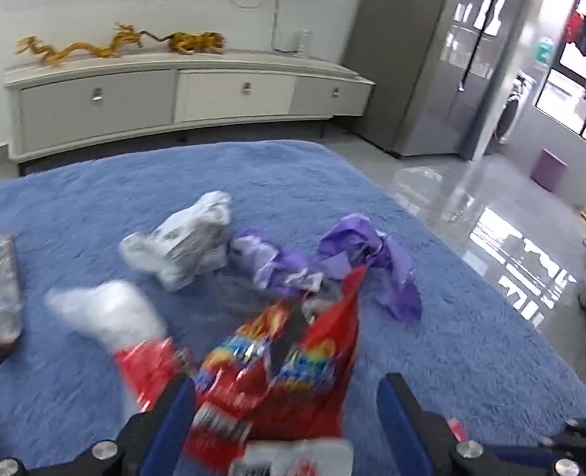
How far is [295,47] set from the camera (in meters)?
1.765

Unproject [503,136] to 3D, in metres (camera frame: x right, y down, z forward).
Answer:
(2.097, -1.087, 3.056)

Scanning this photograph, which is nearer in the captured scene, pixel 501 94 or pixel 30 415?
pixel 30 415

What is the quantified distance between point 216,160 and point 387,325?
0.736ft

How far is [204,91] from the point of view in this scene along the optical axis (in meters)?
1.298

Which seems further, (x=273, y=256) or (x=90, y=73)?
(x=90, y=73)

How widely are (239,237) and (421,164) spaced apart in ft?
6.794

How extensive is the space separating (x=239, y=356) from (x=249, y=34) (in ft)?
5.754

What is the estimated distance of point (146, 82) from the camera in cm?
110.7

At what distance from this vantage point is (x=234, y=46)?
5.037 feet

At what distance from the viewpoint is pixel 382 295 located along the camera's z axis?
0.802ft

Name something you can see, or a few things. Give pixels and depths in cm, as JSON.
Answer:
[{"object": "white TV cabinet", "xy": [188, 95], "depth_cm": 125.8}, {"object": "white bag", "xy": [181, 241], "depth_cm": 18.9}, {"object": "blue rug", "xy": [438, 323], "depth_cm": 23.6}, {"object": "red snack bag", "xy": [281, 381], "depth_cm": 13.3}]

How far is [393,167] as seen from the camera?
186.5cm

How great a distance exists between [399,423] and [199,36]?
1.543 meters

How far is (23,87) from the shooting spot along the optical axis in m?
0.794

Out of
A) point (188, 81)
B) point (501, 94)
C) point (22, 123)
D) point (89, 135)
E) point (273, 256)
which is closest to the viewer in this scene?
point (273, 256)

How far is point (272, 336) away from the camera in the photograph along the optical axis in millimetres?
145

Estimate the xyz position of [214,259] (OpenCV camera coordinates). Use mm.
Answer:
(-49, 13, 218)
